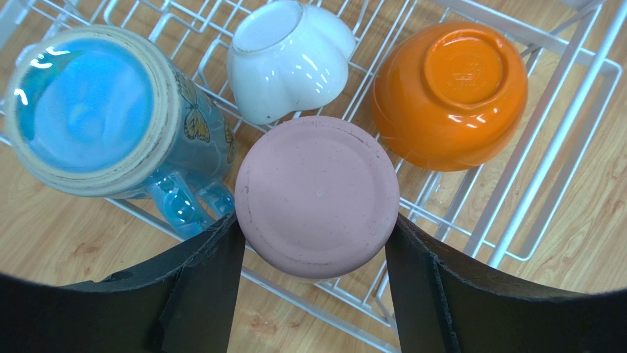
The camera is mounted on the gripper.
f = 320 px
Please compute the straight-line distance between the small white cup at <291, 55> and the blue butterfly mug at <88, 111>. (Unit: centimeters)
Around 11.2 centimetres
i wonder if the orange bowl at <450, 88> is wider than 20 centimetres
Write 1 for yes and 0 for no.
0
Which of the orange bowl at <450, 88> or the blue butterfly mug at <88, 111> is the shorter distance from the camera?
The blue butterfly mug
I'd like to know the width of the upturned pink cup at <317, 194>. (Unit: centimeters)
Around 6.3 centimetres
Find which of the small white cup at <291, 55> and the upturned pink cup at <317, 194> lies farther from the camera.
The small white cup
